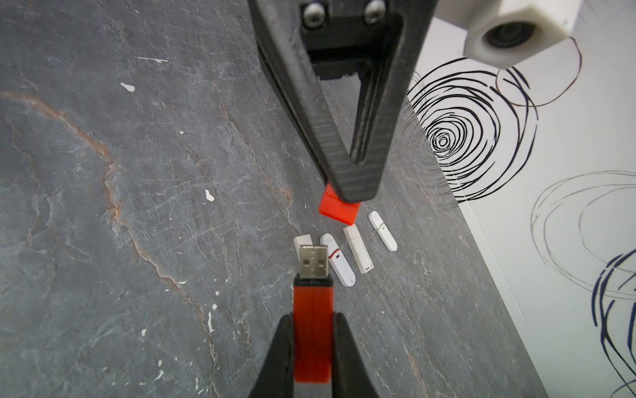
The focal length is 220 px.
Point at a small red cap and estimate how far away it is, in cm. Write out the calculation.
Position in the image: (343, 212)
Edges: (322, 197), (357, 211)
Span in the image = √((357 - 322)² + (211 - 197)²) = 38 px
Actual span ≈ 1.7 cm
Depth = focal length × actual span / span in the image = 220 × 1.7 / 38 = 9.8 cm
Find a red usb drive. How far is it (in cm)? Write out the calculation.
Position in the image: (312, 282)
Edges: (293, 314), (332, 314)
Span in the image = 332 - 293 = 39 px
Actual span ≈ 1.6 cm
Depth = focal length × actual span / span in the image = 220 × 1.6 / 39 = 9.0 cm
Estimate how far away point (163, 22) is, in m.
0.249
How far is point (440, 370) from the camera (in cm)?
28.3
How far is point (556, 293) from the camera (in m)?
0.426
